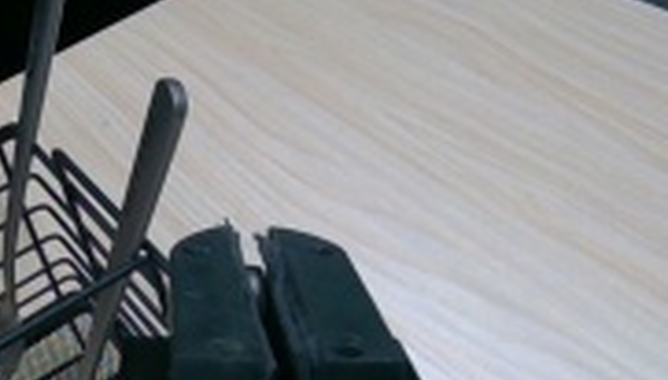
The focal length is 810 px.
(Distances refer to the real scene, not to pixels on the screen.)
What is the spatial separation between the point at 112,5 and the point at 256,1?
0.892m

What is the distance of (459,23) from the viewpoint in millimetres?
525

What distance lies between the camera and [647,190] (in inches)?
16.39

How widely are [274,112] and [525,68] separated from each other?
145 mm

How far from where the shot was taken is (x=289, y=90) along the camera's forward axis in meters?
0.482

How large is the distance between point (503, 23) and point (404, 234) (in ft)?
0.612

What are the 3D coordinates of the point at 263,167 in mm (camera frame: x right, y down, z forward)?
(-39, -12, 436)

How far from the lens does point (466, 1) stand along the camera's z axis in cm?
54.2

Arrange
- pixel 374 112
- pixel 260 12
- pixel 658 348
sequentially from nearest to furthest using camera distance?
pixel 658 348 → pixel 374 112 → pixel 260 12

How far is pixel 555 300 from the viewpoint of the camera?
368mm

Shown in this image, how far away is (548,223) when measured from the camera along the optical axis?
402mm

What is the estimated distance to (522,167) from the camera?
0.430 metres

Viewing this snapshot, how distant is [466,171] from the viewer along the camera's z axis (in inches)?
16.90

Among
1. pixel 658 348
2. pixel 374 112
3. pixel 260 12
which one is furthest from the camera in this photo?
pixel 260 12

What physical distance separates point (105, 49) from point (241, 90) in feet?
0.361

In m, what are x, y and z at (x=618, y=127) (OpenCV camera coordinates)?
(0.143, -0.031, 0.451)

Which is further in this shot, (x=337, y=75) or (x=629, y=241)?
(x=337, y=75)

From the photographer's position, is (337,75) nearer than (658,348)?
No

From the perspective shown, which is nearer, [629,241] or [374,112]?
[629,241]

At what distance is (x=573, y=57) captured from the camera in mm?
496

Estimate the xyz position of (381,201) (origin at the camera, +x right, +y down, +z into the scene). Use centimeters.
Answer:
(2.2, 0.6, 41.5)

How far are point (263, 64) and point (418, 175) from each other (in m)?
0.135

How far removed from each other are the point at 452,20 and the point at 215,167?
18.8 centimetres
